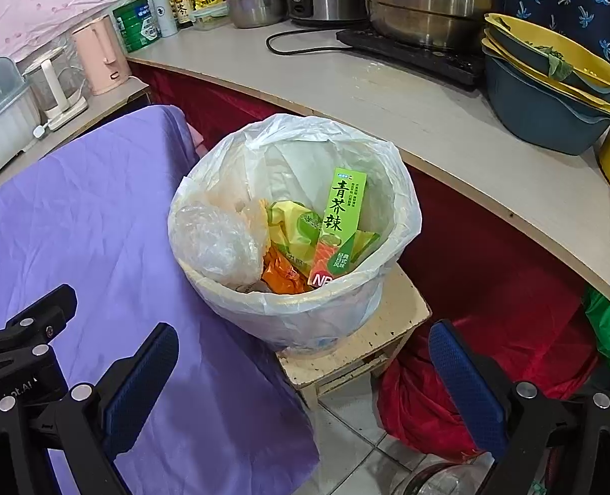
camera-nearest of the spot at 441,455 and the spot at 194,346 - The spot at 194,346
camera-nearest of the spot at 291,249 and the spot at 93,49 - The spot at 291,249
camera-nearest of the spot at 284,26 and the spot at 414,16 - The spot at 414,16
